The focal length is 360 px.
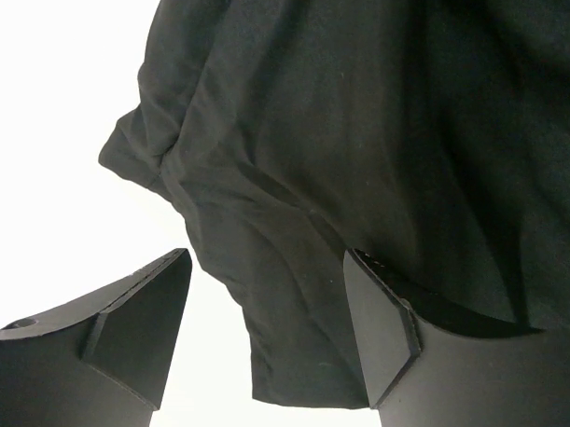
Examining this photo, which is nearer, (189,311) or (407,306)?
(407,306)

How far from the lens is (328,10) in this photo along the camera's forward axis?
0.308 ft

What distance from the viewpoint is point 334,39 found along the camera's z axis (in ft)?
0.321

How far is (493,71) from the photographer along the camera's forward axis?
0.085 m

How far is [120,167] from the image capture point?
8.49 inches

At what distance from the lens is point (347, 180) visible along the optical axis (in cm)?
12.3

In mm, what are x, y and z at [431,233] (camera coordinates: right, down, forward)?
(45, 6, 112)

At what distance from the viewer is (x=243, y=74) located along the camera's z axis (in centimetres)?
11.6

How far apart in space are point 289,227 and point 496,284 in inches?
3.46

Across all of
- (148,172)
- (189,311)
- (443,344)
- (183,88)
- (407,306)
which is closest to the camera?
(443,344)

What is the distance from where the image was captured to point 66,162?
0.857 feet

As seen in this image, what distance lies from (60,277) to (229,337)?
13.5 cm

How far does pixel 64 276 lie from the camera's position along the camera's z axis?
0.249 meters

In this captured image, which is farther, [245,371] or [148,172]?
[245,371]

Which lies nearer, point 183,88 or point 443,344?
point 443,344

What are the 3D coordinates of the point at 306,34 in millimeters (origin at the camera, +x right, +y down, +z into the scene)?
(6, -50, 102)

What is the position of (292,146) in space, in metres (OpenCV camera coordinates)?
(0.003, -0.024, 0.131)

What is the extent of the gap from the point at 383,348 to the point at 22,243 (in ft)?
0.834

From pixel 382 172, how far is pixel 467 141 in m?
0.024

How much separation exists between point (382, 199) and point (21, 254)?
249mm

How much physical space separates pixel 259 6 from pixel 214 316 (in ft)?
0.808

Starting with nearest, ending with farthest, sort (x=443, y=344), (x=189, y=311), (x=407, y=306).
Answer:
(x=443, y=344)
(x=407, y=306)
(x=189, y=311)

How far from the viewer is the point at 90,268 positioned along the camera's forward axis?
257 millimetres
